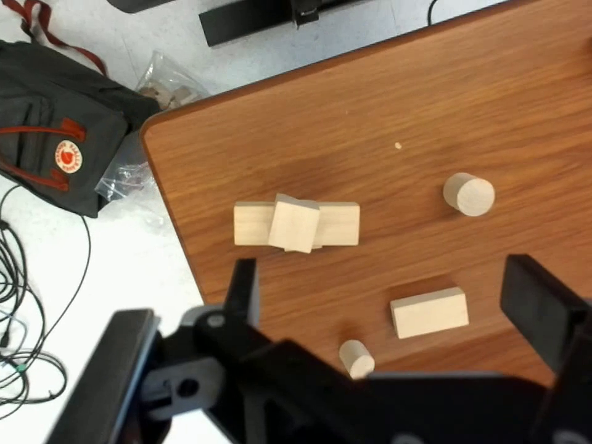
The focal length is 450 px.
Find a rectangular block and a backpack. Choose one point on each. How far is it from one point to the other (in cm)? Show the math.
Rectangular block: pixel (431, 314), depth: about 38.3 cm
Backpack: pixel (47, 117), depth: about 86.8 cm
Gap across the image: about 66.3 cm
Depth gap = 86.8 - 38.3 = 48.5 cm
Total distance = sqrt(gap across the image^2 + depth gap^2) = sqrt(66.3^2 + 48.5^2) = 82.1 cm
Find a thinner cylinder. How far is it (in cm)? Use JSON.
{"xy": [357, 359], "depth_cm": 38.7}
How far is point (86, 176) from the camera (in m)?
0.903
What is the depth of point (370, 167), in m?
0.366
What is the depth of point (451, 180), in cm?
36.2
